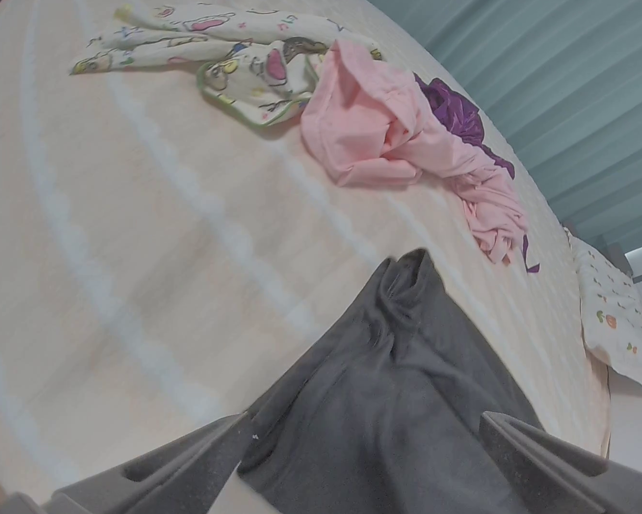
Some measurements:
1. Along the viewing direction, how far away is pixel (459, 440)?
5.9 inches.
2. depth of pixel (465, 501)
4.8 inches.
3. Who's closer to the camera, pixel (379, 334) or pixel (490, 347)?
Pixel (379, 334).
4. Estimate how far from the lens pixel (262, 421) is.
4.4 inches.
5. Camera-to-pixel (388, 337) range?
6.6 inches.
